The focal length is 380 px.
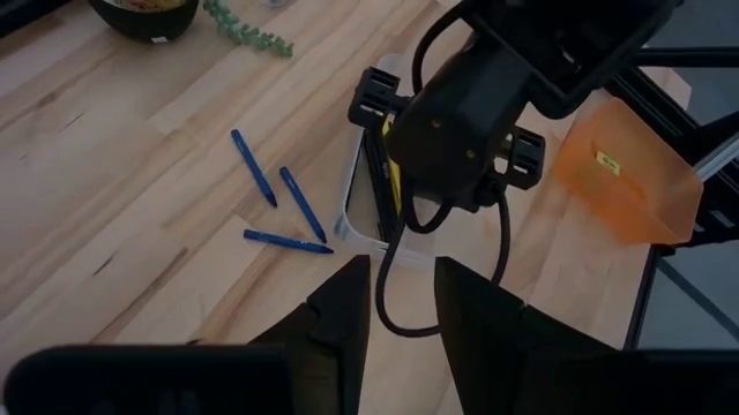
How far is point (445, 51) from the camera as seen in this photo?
0.516 metres

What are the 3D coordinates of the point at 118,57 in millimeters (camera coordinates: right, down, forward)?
(-245, -149, 357)

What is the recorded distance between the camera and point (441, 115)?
0.198 metres

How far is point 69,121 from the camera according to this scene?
0.327 m

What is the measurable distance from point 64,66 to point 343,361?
421 mm

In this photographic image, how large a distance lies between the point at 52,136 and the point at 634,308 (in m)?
0.693

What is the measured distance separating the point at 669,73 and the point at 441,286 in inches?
34.07

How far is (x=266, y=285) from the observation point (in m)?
0.349

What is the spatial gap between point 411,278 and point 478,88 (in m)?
0.249

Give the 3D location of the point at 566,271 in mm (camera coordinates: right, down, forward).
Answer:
(253, 79, 484)

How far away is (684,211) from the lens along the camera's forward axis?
0.505 meters

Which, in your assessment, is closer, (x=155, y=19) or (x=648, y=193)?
(x=155, y=19)

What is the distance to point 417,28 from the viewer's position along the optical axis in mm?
511

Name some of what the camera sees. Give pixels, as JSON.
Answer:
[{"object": "clear bin", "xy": [360, 197]}]

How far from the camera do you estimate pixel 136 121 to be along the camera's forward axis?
0.347 m

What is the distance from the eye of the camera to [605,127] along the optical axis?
54.6cm

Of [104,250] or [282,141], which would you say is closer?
[104,250]

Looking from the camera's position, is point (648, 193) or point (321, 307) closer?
point (321, 307)
